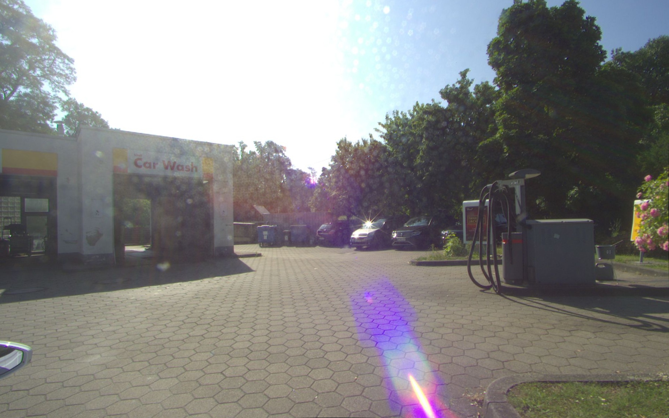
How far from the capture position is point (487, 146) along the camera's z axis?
14955 millimetres

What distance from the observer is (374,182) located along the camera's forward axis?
2562 cm

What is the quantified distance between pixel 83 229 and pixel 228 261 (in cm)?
491

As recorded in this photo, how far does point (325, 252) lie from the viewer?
18438 mm

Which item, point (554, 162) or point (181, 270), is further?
point (554, 162)

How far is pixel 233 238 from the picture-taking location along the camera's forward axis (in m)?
14.6

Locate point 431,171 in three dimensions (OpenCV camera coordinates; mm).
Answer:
(5131, -2249, 18137)

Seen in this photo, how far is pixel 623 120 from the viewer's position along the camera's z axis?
12655 mm

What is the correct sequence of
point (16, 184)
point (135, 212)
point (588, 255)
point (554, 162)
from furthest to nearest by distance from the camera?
point (135, 212)
point (16, 184)
point (554, 162)
point (588, 255)

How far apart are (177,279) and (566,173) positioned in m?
13.9

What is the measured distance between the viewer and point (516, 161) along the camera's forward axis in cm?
1393

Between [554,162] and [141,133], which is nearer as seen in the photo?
[141,133]

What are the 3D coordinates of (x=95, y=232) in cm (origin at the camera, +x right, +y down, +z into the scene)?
(-802, 57, 1146)

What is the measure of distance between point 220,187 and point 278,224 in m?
10.7

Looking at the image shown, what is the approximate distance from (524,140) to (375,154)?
1117cm

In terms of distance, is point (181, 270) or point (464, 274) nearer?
point (464, 274)

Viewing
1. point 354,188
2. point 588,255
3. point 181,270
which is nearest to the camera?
point 588,255

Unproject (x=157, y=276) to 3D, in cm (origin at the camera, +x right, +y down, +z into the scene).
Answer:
(-475, 156, 915)

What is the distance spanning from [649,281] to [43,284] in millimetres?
13007

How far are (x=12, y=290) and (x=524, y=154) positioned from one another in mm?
16443

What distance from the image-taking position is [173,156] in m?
13.1

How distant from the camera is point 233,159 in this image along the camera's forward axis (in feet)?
48.1

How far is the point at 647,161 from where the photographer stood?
53.0 feet
